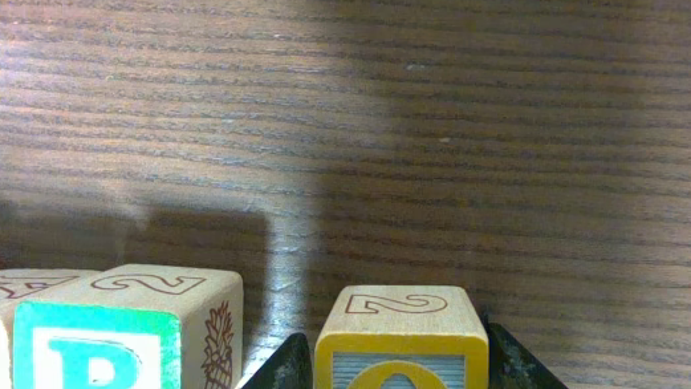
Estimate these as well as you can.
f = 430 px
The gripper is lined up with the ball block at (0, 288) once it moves 7.9 centimeters left and 2.0 centimeters up.
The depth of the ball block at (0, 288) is 8.7 centimeters.
